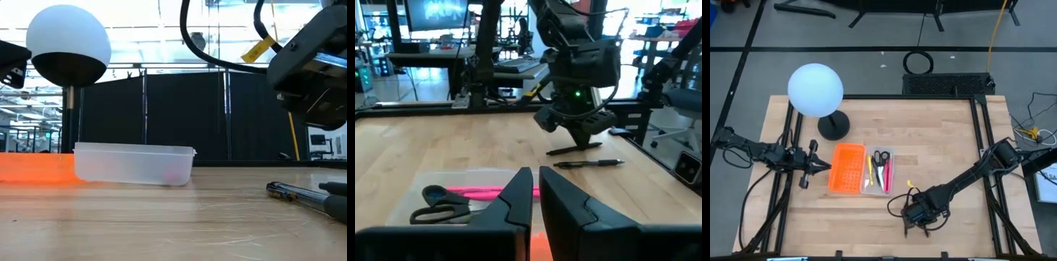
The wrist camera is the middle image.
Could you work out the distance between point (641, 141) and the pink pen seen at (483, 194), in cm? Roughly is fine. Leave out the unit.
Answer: 71
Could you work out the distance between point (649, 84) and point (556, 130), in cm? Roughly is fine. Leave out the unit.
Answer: 42
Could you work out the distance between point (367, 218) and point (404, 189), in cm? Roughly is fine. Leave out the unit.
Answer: 7
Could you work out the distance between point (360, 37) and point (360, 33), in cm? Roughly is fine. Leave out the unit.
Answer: 6
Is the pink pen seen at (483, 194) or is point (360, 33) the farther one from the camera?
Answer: point (360, 33)
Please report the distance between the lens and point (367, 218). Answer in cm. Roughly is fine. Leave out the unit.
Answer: 31
